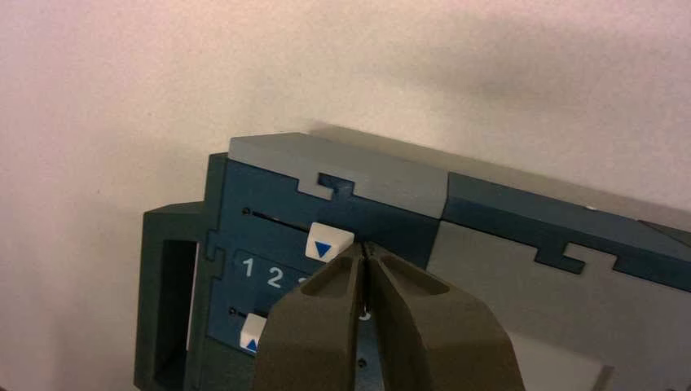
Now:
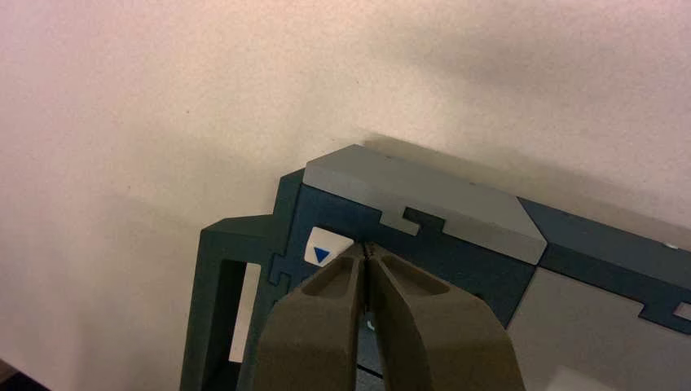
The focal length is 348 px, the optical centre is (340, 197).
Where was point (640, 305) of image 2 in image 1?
[535, 250]
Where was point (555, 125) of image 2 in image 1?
[481, 102]
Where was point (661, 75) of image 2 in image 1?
[568, 50]
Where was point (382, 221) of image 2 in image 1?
[299, 189]
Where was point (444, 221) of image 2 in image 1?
[354, 184]
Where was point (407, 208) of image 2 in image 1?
[320, 174]
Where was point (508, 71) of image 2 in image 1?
[434, 55]
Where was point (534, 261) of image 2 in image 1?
[438, 215]
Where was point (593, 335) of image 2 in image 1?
[498, 284]
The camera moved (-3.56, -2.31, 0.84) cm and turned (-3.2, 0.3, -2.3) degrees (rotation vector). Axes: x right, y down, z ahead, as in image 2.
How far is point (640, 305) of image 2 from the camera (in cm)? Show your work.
Match in image 1: (535, 250)
Lens distortion: small
With the camera's turn undone = (535, 250) rotated by (3.2, -0.3, 2.3) degrees = (529, 238)
Parallax in x = 529 - 640 = -111 px
Pixels from centre = 529 - 340 = 189 px
Depth = (focal length * move right - pixels from centre * move ahead) / parallax = (348 * (-3.56) - 189 * 0.84) / (-111) = (-1238.88 - 158.76) / (-111) = -1397.64 / (-111) = 12.6 cm
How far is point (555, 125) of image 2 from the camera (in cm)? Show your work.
Match in image 1: (481, 102)
Lens distortion: small
With the camera's turn undone = (481, 102) rotated by (3.2, -0.3, 2.3) degrees = (485, 87)
Parallax in x = 485 - 555 = -70 px
Pixels from centre = 485 - 340 = 145 px
Depth = (focal length * move right - pixels from centre * move ahead) / parallax = (348 * (-3.56) - 145 * 0.84) / (-70) = (-1238.88 - 121.8) / (-70) = -1360.68 / (-70) = 19.4 cm
